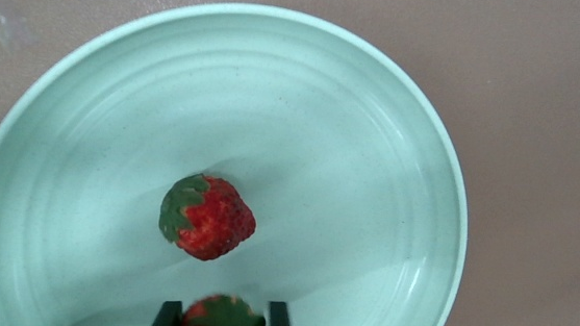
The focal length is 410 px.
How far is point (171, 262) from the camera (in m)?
0.17
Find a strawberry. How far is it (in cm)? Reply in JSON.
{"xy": [206, 219], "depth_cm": 14.2}
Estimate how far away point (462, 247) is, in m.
0.17
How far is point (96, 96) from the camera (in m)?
0.14
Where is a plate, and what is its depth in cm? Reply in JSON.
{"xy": [269, 99], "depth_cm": 16.2}
